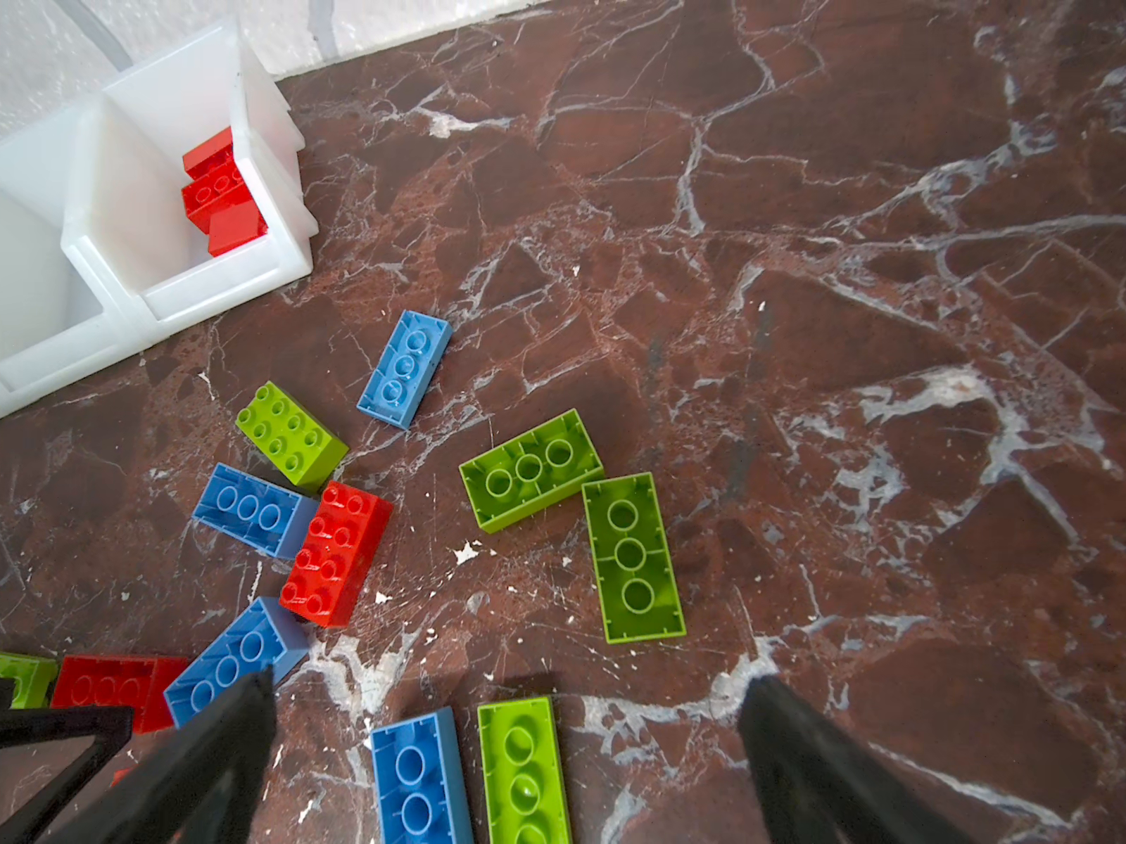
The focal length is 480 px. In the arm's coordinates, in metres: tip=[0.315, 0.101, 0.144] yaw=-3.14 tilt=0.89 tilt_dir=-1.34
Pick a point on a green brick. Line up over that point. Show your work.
Green brick: pixel (524, 775)
Where the gripper would land: (576, 662)
Gap right in the image: about -0.022 m
Gap up in the image: about -0.039 m
Image right, in the arm's axes = (cos(yaw), sin(yaw)) = (cos(-3.14), sin(-3.14)) = (-1.000, -0.002)
Image up, in the arm's axes = (-sin(yaw), cos(yaw)) = (0.002, -1.000)
Move = gap right * image right + gap up * image up = -0.022 * (-1.000, -0.002) + (-0.039) * (0.002, -1.000) = (0.022, 0.039) m
Target = tip + move = (0.315, 0.101) + (0.022, 0.039) = (0.337, 0.140) m
Length of the move = sqrt(0.022^2 + 0.039^2) = 0.045 m
Lined up to begin with (within 0.02 m)? 0.045 >= 0.02, so no
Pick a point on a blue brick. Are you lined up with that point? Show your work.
Blue brick: pixel (418, 781)
Where the gripper would land: (576, 662)
Gap right in the image: about -0.065 m
Gap up in the image: about -0.042 m
Image right, in the arm's axes = (cos(yaw), sin(yaw)) = (cos(-3.14), sin(-3.14)) = (-1.000, -0.002)
Image up, in the arm's axes = (-sin(yaw), cos(yaw)) = (0.002, -1.000)
Move = gap right * image right + gap up * image up = -0.065 * (-1.000, -0.002) + (-0.042) * (0.002, -1.000) = (0.065, 0.042) m
Target = tip + move = (0.315, 0.101) + (0.065, 0.042) = (0.380, 0.143) m
Length of the move = sqrt(0.065^2 + 0.042^2) = 0.077 m
Lined up (within 0.02 m)? 0.077 >= 0.02, so no
